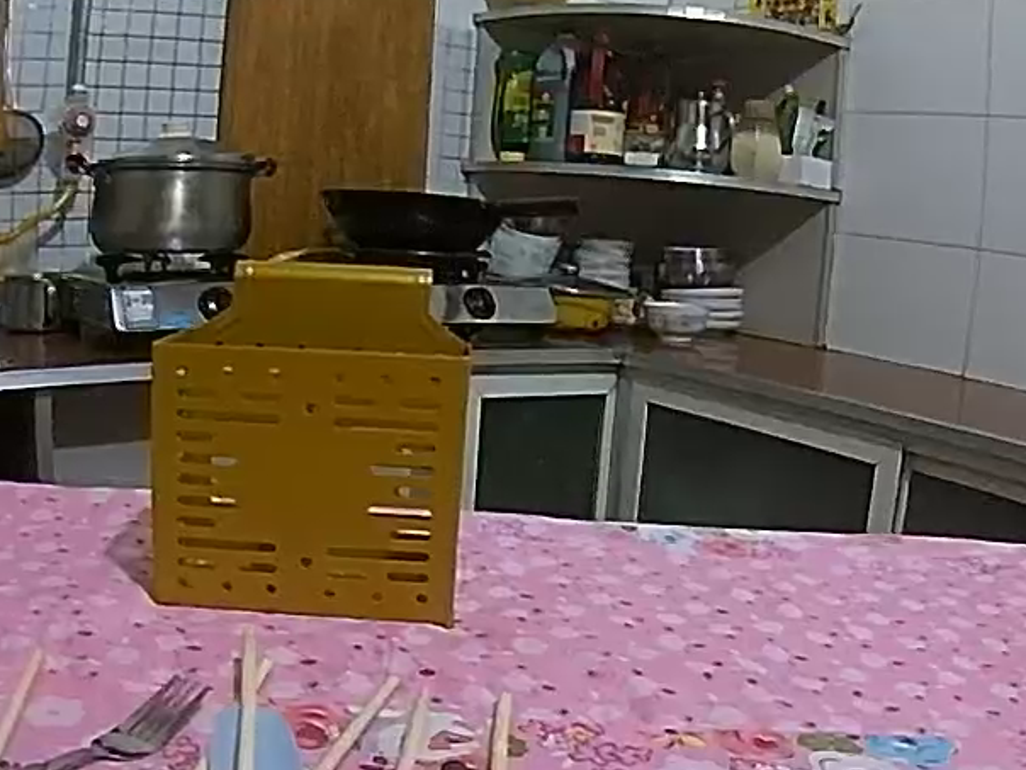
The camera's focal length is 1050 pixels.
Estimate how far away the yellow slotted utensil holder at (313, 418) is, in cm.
50.3
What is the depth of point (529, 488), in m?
1.638
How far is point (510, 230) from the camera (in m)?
1.957
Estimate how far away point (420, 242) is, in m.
1.635
